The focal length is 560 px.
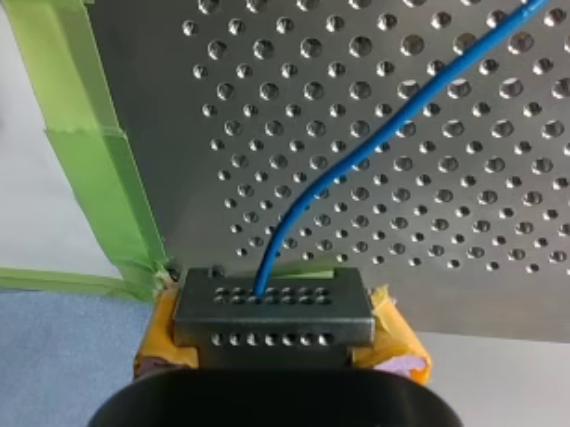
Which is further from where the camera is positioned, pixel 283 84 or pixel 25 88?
pixel 25 88

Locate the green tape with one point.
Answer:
(95, 169)

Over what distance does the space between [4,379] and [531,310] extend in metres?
0.419

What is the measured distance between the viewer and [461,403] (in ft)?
1.444

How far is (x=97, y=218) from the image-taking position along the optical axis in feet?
1.119

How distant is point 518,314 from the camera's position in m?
0.344

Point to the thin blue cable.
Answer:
[426,97]

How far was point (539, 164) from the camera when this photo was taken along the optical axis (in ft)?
0.879

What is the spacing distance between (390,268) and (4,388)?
36.1 centimetres

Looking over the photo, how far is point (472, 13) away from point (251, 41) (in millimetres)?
88

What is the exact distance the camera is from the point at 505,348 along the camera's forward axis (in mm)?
377

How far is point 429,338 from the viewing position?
38.5cm

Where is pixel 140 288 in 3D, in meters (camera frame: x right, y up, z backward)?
(-0.103, -0.053, -0.391)

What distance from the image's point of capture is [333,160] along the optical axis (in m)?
0.279

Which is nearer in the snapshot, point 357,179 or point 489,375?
point 357,179

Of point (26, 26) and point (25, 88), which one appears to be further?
point (25, 88)

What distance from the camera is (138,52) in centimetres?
25.4

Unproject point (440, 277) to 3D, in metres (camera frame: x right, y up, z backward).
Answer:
(0.091, -0.038, -0.330)

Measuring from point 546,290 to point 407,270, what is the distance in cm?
7.8
